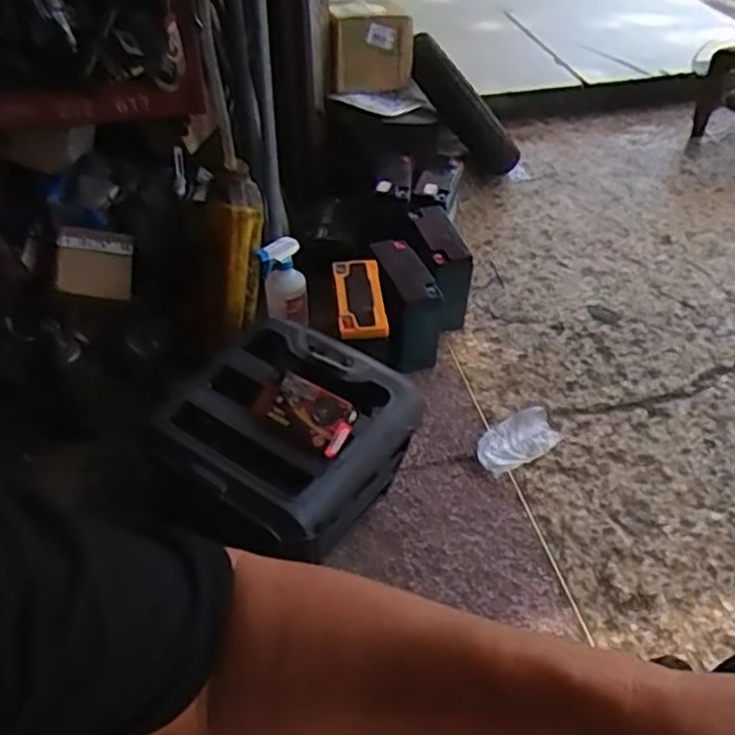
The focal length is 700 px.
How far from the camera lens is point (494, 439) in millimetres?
1106

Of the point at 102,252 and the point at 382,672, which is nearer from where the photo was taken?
the point at 382,672

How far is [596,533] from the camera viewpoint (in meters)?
1.02

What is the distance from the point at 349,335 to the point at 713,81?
1373mm

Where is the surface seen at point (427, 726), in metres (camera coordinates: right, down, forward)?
(0.025, 0.148, 0.289)

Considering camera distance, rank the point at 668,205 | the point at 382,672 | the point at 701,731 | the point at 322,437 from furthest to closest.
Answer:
the point at 668,205
the point at 322,437
the point at 382,672
the point at 701,731

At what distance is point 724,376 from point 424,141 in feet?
2.54

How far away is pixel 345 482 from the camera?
0.89m

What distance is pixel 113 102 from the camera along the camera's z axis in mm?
1083

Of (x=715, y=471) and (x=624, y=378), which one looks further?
(x=624, y=378)

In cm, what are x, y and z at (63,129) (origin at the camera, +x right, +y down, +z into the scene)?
(-50.0, -39.1, 115.2)

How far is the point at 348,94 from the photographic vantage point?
1.48m

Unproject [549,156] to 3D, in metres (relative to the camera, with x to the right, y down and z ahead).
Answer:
(0.464, -0.536, 1.787)

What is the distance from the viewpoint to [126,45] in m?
1.06

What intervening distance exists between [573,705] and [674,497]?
0.90 m

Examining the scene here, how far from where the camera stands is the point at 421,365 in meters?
1.21

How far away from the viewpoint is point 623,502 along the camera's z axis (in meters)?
1.06

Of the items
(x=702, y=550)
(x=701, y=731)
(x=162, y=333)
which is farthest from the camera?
(x=162, y=333)

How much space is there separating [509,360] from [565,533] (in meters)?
0.35

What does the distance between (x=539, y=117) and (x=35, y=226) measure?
129.8 cm

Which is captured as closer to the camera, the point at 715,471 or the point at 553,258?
the point at 715,471

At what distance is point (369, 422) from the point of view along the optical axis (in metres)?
0.94

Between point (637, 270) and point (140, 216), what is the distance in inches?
38.96
